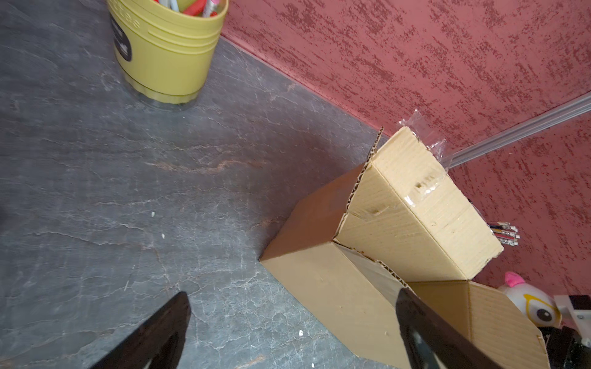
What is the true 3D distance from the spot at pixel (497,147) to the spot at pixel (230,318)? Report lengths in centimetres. roughly 95.3 centimetres
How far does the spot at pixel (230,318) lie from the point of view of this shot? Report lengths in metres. roughly 0.268 metres
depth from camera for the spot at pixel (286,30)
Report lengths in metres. roughly 0.449 metres
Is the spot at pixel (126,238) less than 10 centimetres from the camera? no
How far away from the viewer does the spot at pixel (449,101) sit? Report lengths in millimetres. roughly 591 millimetres
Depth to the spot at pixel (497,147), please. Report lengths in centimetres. roughly 72.0 centimetres
